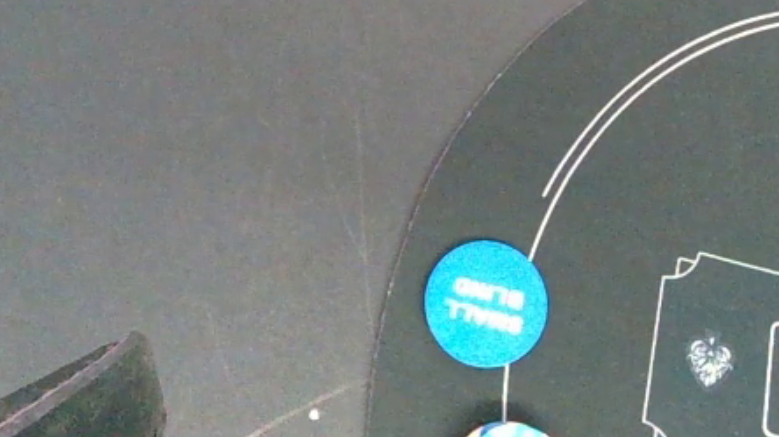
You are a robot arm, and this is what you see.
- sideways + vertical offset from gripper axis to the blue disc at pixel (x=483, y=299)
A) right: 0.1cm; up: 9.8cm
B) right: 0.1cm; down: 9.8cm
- B
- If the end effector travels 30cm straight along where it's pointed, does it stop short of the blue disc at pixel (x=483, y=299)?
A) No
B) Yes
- A
